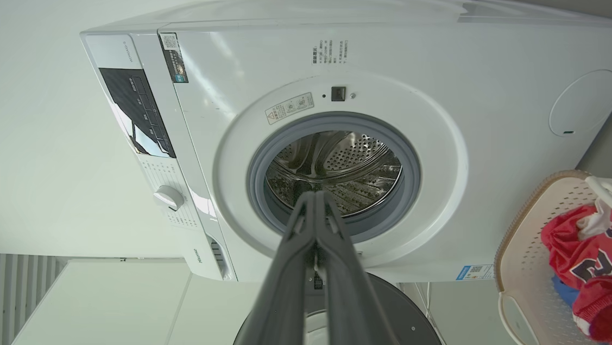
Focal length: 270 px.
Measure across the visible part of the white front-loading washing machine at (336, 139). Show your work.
Physical size: about 80.2 cm
Edge pixels: (129, 141), (593, 138)
Apparent size = sqrt((593 - 129)^2 + (141 - 138)^2) = 464 px
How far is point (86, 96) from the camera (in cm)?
97.7
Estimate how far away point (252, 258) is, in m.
0.646
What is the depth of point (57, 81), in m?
0.942
